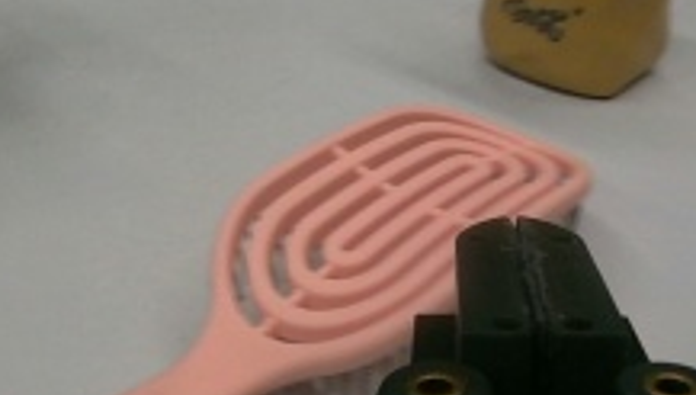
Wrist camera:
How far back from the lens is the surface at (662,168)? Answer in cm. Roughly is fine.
25
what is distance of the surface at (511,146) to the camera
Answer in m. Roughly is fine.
0.21
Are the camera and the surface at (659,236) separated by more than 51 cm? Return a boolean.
False
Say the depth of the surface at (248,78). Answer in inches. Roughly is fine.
13
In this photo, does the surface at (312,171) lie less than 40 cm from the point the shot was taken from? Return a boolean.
True
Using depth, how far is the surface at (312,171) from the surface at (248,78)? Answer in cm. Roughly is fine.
14
